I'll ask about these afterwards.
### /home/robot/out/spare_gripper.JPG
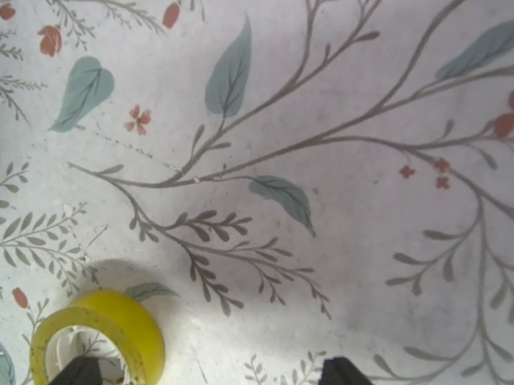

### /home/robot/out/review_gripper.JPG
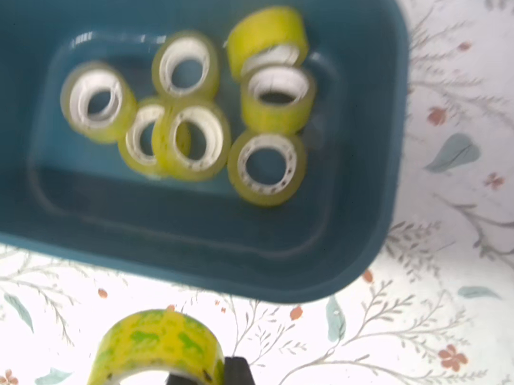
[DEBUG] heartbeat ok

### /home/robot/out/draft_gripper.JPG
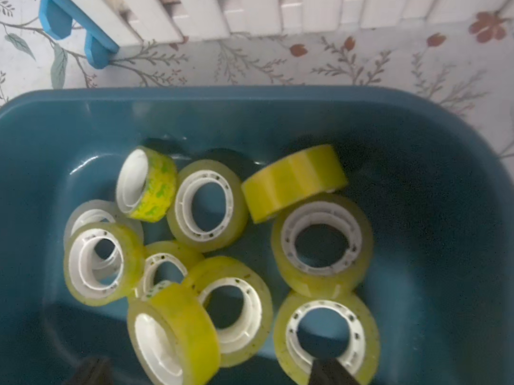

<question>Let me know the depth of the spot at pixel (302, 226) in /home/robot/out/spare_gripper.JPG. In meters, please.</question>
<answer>Looks like 0.118 metres.</answer>
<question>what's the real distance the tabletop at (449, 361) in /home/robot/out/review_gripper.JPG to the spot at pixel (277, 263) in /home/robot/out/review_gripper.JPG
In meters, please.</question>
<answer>Close to 0.113 metres.</answer>
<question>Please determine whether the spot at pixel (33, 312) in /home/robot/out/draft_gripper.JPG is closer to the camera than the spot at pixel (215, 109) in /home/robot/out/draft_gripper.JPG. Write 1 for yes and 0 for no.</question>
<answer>0</answer>
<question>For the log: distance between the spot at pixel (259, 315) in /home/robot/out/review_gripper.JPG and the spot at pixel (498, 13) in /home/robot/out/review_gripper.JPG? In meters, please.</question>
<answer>Approximately 0.243 metres.</answer>
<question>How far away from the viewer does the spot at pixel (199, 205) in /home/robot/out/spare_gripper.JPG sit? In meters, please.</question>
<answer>Looks like 0.120 metres.</answer>
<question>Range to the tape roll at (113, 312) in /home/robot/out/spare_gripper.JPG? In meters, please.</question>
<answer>I'd estimate 0.114 metres.</answer>
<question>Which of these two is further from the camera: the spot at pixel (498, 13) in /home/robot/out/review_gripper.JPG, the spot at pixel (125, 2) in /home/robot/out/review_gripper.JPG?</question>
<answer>The spot at pixel (498, 13) in /home/robot/out/review_gripper.JPG, by depth.</answer>
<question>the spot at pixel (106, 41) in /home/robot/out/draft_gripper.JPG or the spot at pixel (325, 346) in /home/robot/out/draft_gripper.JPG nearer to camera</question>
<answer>The spot at pixel (325, 346) in /home/robot/out/draft_gripper.JPG, by the look of it.</answer>
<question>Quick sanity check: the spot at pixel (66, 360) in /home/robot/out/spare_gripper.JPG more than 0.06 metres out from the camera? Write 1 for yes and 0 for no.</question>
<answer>1</answer>
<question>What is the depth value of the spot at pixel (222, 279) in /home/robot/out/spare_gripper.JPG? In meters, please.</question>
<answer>Close to 0.122 metres.</answer>
